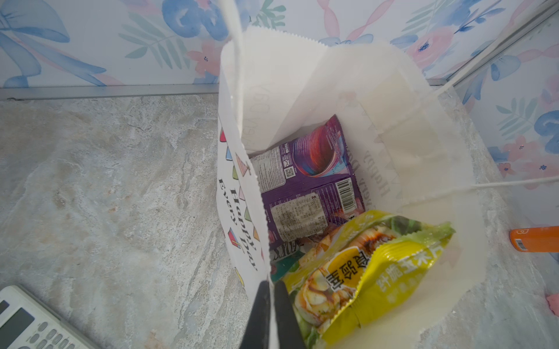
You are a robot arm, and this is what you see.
Need to know the nearer one: point x=430, y=190 or point x=66, y=257. Point x=430, y=190.
Need to know the nearer one: point x=361, y=110 or point x=449, y=75. Point x=361, y=110.
Need to know the nearer one: point x=97, y=223 or point x=497, y=214. Point x=97, y=223.
How far is point x=309, y=155 from where the picture was taken in millimeters? Around 234 millimeters.
Roughly how far is point x=449, y=75 from point x=430, y=190 in the actual scene in millimeters? Around 758 millimeters.
